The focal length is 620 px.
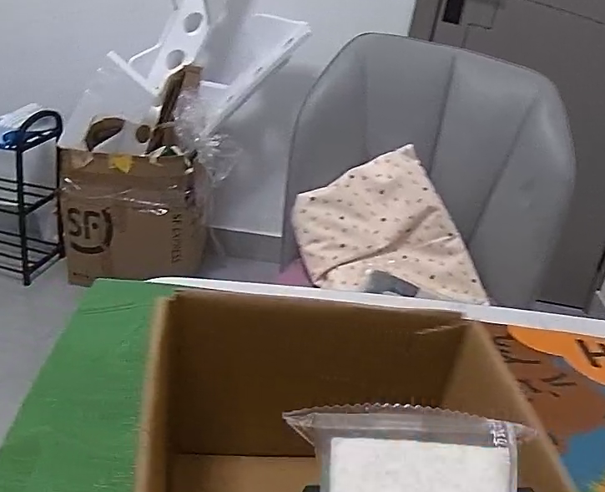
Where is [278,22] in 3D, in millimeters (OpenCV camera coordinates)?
(-89, -647, 1733)

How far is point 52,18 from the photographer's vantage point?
182.1 cm

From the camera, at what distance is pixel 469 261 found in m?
1.022

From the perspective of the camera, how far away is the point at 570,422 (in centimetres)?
39.8

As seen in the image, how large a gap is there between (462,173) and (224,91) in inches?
36.29

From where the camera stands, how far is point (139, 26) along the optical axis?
182.7cm

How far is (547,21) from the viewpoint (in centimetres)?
174.3

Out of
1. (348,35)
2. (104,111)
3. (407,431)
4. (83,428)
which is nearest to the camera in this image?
(407,431)

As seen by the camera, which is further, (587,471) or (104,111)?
(104,111)

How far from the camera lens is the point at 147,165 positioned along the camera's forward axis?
5.461 ft

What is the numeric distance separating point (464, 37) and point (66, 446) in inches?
69.02

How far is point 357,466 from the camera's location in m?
0.137

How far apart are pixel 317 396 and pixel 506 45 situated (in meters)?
1.736

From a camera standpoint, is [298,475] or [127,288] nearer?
[298,475]

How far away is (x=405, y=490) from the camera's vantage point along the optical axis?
13.1 centimetres

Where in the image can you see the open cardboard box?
(161, 397)

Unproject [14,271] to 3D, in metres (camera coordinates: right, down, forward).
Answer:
(-0.958, 0.049, 1.909)

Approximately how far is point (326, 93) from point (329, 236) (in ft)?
0.783
